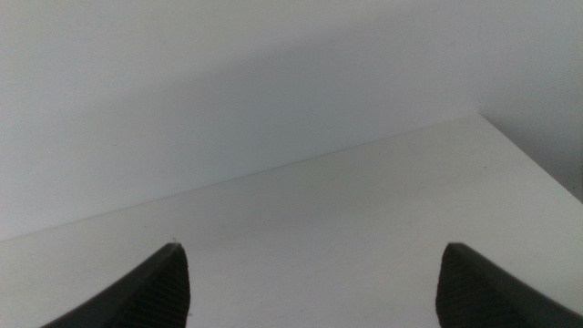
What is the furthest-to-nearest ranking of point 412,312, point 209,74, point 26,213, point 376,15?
point 26,213, point 209,74, point 376,15, point 412,312

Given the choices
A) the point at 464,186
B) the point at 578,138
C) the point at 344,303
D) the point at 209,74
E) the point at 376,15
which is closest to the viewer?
the point at 344,303

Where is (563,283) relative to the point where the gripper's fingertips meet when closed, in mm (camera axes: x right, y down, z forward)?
(209, 59, 201)

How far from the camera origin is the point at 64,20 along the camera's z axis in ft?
1.880

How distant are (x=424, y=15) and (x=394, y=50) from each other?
0.058 meters

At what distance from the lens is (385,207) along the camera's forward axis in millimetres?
488

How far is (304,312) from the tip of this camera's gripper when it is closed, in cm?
27.6

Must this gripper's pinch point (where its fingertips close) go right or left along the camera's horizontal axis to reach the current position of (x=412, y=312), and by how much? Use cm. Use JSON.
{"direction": "right", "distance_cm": 9.7}

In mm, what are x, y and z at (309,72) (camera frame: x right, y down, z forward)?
(35, -138, 607)

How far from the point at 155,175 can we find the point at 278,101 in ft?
0.799

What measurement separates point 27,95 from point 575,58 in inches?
31.84

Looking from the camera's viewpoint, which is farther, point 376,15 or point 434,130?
point 434,130

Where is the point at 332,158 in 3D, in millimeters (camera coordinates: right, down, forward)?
(75, -11, 650)

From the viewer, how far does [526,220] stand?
1.310 feet

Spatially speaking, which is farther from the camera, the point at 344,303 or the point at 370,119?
the point at 370,119

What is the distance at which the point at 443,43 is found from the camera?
586 mm

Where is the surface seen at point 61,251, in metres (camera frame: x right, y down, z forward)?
(-0.349, 0.132, 0.644)

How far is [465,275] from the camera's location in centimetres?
10.1

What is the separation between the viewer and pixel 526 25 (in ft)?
1.881

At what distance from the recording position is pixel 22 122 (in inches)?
25.33

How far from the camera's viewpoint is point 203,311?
0.417m

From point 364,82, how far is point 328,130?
0.093 meters

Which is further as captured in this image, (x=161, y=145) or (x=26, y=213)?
(x=26, y=213)

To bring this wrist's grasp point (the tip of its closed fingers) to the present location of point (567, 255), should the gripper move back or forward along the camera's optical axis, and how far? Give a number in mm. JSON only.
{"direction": "forward", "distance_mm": 225}

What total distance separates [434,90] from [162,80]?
0.406 metres

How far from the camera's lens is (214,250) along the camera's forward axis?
514mm

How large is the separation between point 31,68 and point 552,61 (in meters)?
0.757
